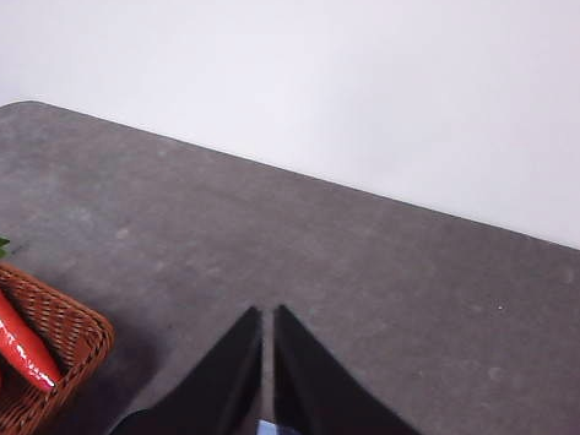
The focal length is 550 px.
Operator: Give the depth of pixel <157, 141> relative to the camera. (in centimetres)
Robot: The depth is 83.1 cm.
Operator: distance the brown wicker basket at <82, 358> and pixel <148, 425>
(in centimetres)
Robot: Roughly 41.4 cm in a straight line.
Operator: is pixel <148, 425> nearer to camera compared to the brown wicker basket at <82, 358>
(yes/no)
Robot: yes
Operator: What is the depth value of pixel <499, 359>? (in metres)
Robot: 0.508 m, roughly.
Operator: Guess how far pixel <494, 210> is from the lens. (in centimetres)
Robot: Somewhere near 63.8 cm.
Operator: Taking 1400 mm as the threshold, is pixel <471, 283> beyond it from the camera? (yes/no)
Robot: no
